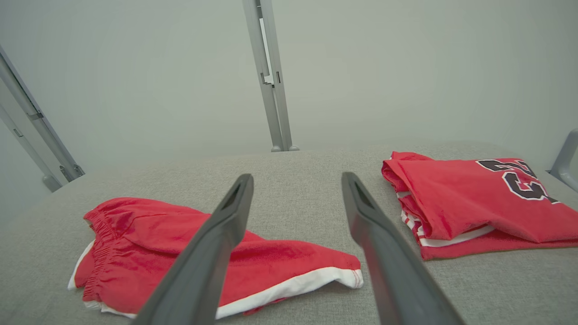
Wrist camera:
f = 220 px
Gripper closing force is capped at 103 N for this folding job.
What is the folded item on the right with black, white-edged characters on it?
It is a folded piece of sports-style clothing.
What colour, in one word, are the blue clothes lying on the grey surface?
Red
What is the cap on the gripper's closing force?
It is 103 N.
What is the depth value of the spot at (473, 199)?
approx. 26.7 centimetres
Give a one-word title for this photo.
Laundry
